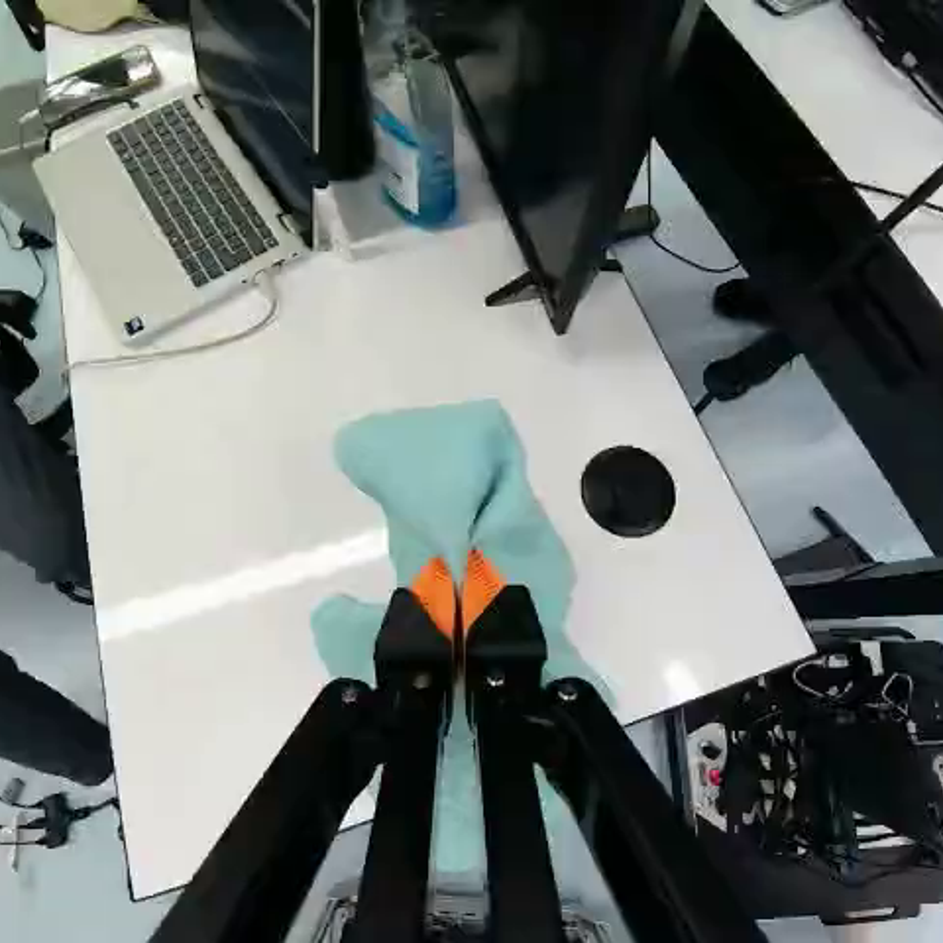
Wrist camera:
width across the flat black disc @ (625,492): 9cm
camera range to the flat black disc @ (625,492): 45cm
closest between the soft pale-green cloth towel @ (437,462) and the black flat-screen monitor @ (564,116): the soft pale-green cloth towel
